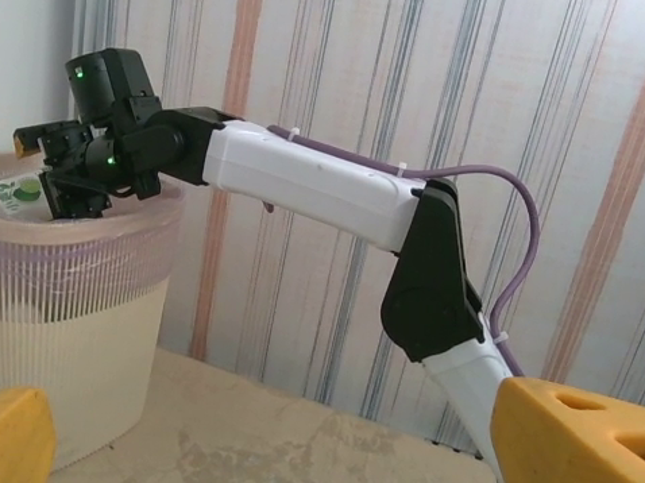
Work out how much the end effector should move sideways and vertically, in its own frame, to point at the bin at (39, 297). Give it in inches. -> 8.2 inches left, 8.2 inches down.
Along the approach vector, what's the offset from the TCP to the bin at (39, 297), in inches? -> 12.9 inches.
